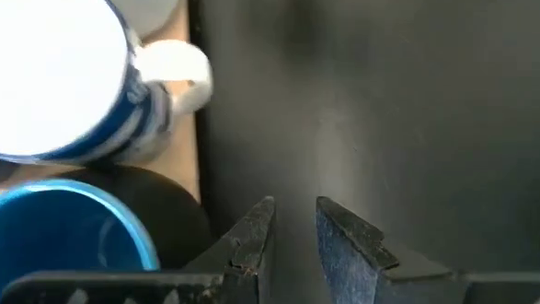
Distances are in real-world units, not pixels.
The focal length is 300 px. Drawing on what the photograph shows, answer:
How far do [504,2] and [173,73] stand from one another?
0.32m

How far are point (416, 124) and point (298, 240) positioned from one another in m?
0.15

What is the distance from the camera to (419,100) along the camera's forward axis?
26.9cm

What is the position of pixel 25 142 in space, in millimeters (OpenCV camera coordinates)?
(-92, -4, 111)

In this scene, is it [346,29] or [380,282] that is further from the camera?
[346,29]

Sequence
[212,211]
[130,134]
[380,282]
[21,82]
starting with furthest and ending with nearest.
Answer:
[212,211]
[130,134]
[21,82]
[380,282]

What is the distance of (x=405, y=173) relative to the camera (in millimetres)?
261

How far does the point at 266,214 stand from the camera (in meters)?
0.09

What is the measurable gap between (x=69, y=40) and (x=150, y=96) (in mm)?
38

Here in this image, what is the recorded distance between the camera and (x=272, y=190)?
0.848 ft

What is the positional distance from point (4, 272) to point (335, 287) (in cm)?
14.6

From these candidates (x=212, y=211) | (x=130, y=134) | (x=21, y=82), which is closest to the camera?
(x=21, y=82)

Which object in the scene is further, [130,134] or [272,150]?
[272,150]

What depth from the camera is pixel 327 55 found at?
0.27m

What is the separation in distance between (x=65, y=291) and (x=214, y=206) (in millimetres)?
226

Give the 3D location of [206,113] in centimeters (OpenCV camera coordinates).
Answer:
(-5.7, -3.4, 26.6)

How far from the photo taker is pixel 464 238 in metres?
0.25

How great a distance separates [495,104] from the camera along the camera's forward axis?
0.27 metres

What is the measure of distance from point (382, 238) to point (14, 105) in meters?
0.14

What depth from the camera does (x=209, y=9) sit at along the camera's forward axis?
11.02 inches

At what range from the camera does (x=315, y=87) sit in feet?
0.89

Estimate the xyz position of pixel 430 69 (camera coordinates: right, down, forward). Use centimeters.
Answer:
(14.7, -7.6, 27.3)

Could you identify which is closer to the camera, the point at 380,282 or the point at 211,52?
the point at 380,282
